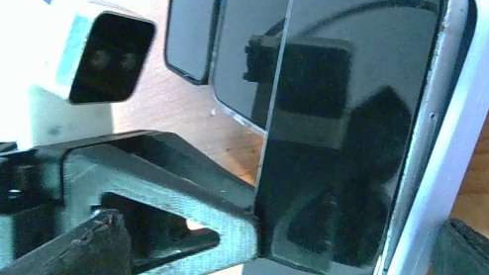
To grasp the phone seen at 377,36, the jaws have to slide right.
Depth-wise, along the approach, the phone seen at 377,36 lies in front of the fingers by 2.3 cm.
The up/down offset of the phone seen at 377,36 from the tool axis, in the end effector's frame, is 4.2 cm up.
